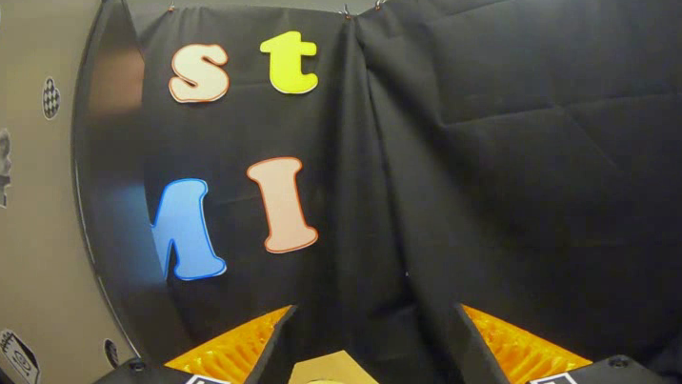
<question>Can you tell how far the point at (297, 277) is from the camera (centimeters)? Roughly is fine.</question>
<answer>The camera is 86 cm from the point at (297, 277).</answer>
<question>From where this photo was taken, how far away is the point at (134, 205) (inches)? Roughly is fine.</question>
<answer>Approximately 18 in.</answer>
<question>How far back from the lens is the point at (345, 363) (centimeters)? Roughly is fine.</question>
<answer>It's 71 cm away.</answer>
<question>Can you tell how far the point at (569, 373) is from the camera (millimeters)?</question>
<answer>Approximately 57 mm.</answer>
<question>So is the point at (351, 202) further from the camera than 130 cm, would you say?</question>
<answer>no</answer>
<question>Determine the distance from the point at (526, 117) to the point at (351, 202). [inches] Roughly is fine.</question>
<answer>Best guess: 22 in.</answer>
